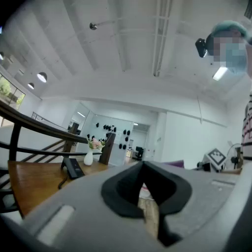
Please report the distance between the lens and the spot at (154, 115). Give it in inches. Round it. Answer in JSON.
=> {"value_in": 168}
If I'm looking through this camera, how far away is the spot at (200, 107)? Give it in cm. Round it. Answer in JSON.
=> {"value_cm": 201}
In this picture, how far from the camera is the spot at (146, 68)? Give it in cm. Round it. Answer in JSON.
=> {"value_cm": 265}
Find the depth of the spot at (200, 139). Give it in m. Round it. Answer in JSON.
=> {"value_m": 1.77}
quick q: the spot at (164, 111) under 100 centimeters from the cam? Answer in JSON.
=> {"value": false}
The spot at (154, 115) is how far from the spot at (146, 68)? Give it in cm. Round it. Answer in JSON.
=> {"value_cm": 268}
